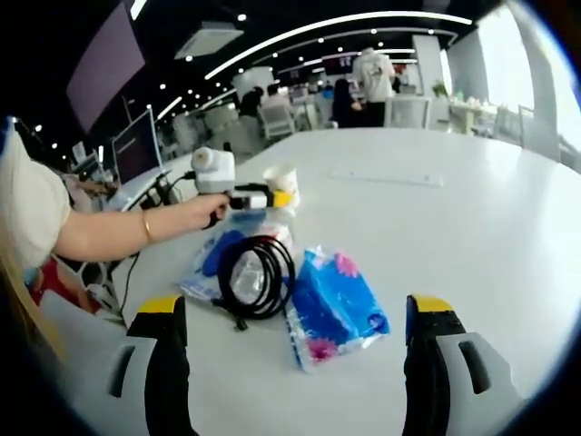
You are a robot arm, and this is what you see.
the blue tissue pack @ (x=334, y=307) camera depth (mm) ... 171
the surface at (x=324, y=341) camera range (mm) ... 165
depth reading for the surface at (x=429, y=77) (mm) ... 3069
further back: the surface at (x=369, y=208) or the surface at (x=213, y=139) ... surface at (x=213, y=139)
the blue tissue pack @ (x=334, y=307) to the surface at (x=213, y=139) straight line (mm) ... 5388
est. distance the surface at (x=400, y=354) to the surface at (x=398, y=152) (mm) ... 576
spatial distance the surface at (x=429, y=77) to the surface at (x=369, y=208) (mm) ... 5566
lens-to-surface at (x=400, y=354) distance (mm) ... 134
